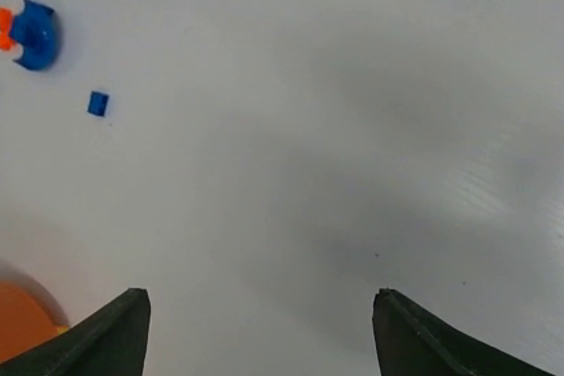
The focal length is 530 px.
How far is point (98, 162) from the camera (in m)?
0.37
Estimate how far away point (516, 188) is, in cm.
25.6
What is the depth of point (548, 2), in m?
0.24
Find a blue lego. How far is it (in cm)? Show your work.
Position in the image: (34, 26)
Edge pixels: (30, 1), (37, 70)
Size in pixels = sqrt((37 - 30)^2 + (70 - 1)^2) = 69 px
Physical size: about 4.7 cm
Depth = focal length * physical size / size in pixels = 530 * 4.7 / 69 = 36.1 cm
